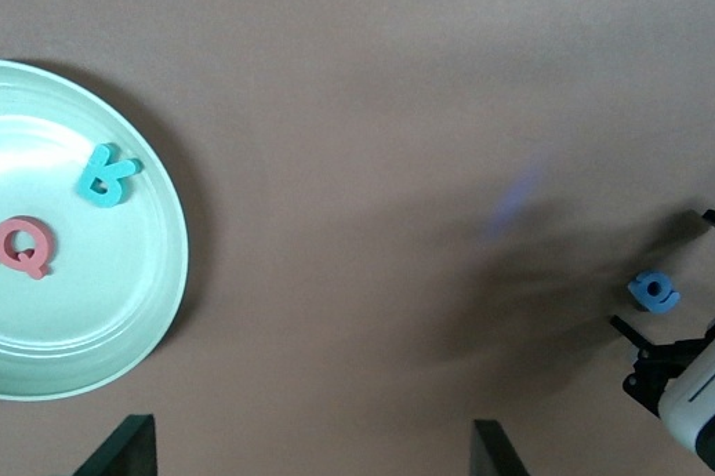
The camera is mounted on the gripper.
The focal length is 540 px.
Q1. Imagine a barrier running down the left edge of the frame. Which would be nearer to it sideways, the teal letter @ (105, 177) or the blue letter @ (656, 291)?
A1. the teal letter

Q2. Suppose the wrist-camera picture is spun 180 degrees. Of the blue letter @ (656, 291) or the teal letter @ (105, 177), which ends up closer to the image's top?
A2. the blue letter

Q3. As the camera sees it, on which side, right or left, is the teal letter @ (105, 177) free to be touched without a sideways swipe also catching the blue letter @ (656, 291)?
A3. left

